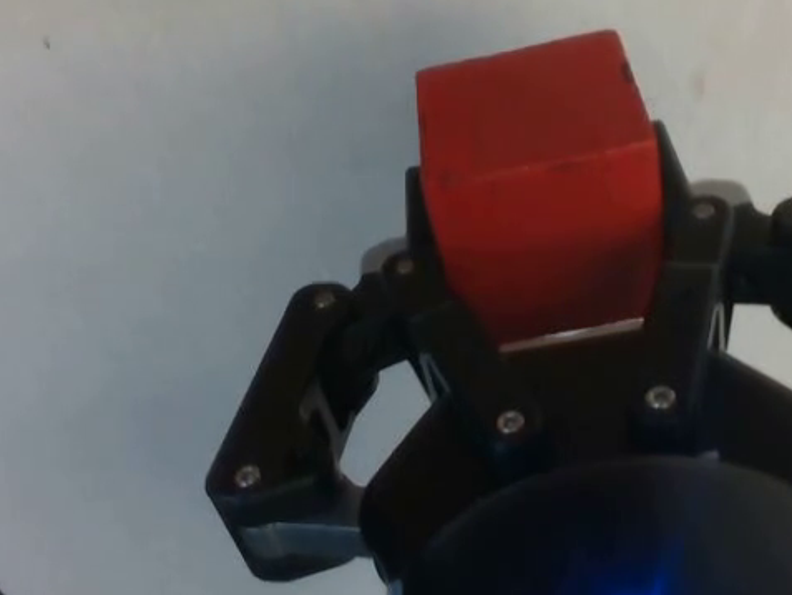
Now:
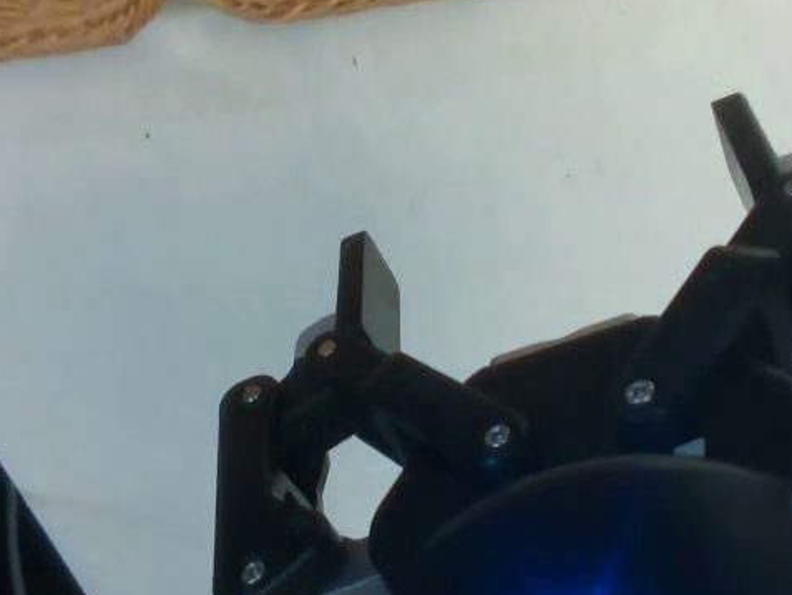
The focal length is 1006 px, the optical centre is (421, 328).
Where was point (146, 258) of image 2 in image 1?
[72, 227]
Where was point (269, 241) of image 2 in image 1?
[237, 203]
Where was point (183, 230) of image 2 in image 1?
[118, 187]
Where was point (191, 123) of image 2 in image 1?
[115, 33]
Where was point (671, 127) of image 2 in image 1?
out of view
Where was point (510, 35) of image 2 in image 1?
out of view
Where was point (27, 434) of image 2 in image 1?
out of view
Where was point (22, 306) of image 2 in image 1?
out of view
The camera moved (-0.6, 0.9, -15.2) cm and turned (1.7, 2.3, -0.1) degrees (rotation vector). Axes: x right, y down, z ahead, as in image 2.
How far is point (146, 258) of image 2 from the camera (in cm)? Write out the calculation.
Same point in image 1: (72, 227)
Lens distortion: small
Without the rotation = (72, 227) rotated by (-1.7, -2.3, 0.1) degrees = (27, 255)
Disparity in x = 27 - 146 = -119 px
Pixels from centre = 27 - 421 = -394 px
Depth = (focal length × move right - pixels from centre × move ahead) / disparity = (1006 × (-0.6) - (-394) × (-15.2)) / (-119) = (-603.6 - 5988.8) / (-119) = -6592.4 / (-119) = 55.4 cm
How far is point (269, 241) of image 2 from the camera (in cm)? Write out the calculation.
Same point in image 1: (237, 203)
Lens distortion: small
Without the rotation = (237, 203) rotated by (-1.7, -2.3, 0.1) degrees = (196, 232)
Disparity in x = 196 - 269 = -73 px
Pixels from centre = 196 - 421 = -225 px
Depth = (focal length × move right - pixels from centre × move ahead) / disparity = (1006 × (-0.6) - (-225) × (-15.2)) / (-73) = (-603.6 - 3420) / (-73) = -4023.6 / (-73) = 55.1 cm
